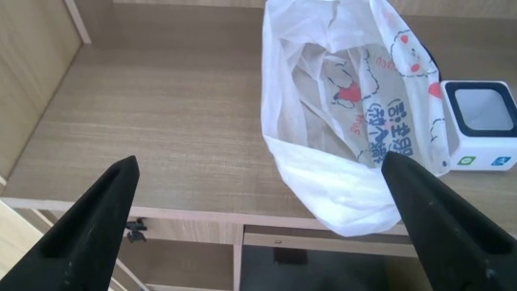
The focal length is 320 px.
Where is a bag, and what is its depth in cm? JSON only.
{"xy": [351, 101], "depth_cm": 50.2}
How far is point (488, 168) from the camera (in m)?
0.430
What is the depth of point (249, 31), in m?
0.615
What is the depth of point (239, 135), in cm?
46.6
